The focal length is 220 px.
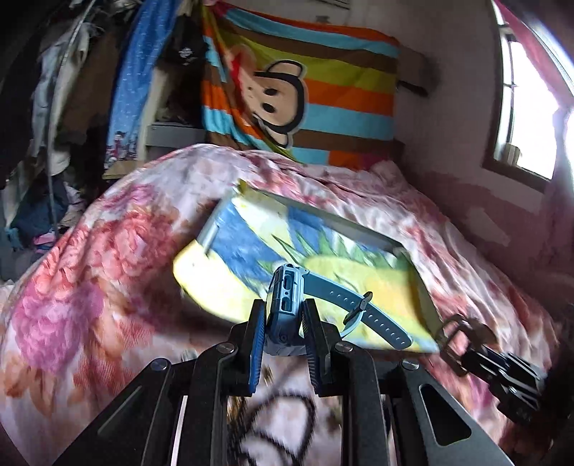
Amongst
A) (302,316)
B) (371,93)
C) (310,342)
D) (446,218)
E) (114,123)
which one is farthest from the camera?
(371,93)

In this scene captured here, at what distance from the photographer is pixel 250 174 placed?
50.3 cm

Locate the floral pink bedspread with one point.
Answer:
(90, 258)

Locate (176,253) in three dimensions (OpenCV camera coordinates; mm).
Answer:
(-136, 5, 258)

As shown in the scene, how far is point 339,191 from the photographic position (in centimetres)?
103.9

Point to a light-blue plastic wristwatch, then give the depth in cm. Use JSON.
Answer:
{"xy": [287, 298], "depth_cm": 12.1}

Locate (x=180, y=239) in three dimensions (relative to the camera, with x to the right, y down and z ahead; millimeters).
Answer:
(-139, -13, 276)

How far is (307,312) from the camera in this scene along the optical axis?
106 mm

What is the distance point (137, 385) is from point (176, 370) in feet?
0.06

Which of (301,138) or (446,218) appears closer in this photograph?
(446,218)

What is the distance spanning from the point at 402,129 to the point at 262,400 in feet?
6.87

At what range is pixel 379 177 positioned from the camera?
140.6cm

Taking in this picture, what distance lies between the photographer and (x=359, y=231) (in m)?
0.41

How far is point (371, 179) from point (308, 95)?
745mm

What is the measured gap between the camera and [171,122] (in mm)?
1026

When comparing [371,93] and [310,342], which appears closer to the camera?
[310,342]

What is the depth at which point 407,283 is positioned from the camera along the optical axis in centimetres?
35.0

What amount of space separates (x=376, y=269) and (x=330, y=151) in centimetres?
138.5

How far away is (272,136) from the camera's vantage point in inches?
52.31
